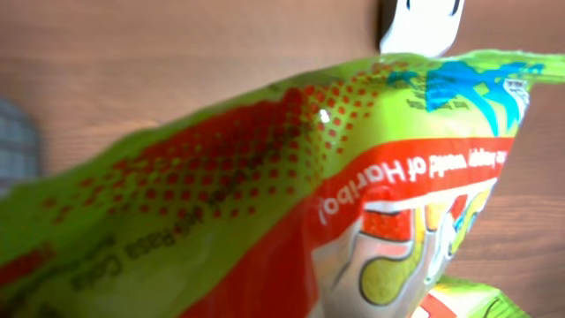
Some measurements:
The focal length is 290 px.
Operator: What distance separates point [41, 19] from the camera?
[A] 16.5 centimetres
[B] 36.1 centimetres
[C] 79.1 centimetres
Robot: B
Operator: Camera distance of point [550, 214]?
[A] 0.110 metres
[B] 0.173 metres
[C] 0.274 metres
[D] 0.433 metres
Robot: D
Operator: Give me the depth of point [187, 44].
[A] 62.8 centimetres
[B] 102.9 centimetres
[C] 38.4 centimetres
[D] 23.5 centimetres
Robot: C
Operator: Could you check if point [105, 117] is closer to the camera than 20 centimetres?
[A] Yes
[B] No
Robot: B
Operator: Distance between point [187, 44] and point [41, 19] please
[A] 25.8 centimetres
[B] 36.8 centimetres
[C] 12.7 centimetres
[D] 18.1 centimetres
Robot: D
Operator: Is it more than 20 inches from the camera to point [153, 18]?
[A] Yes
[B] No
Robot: B
